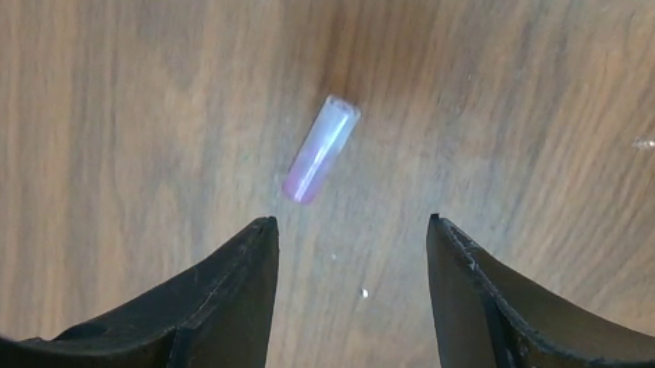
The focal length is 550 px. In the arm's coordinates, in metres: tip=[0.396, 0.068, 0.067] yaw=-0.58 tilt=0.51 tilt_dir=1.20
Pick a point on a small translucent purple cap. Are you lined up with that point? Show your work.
Small translucent purple cap: pixel (321, 149)
Going straight down, the gripper lands at: (370, 162)
Offset right in the image: about -0.017 m
Offset up in the image: about 0.007 m
Image right, in the arm's axes = (cos(yaw), sin(yaw)) = (cos(-0.58), sin(-0.58)) = (0.836, -0.548)
Image up, in the arm's axes = (-sin(yaw), cos(yaw)) = (0.548, 0.836)
Move = offset right * image right + offset up * image up = -0.017 * (0.836, -0.548) + 0.007 * (0.548, 0.836) = (-0.010, 0.015) m
Target = tip + move = (0.396, 0.068) + (-0.010, 0.015) = (0.386, 0.083) m
Length of the move = sqrt((-0.010)^2 + 0.015^2) = 0.018 m
Lined up (within 0.02 m)? 0.018 < 0.02, so yes
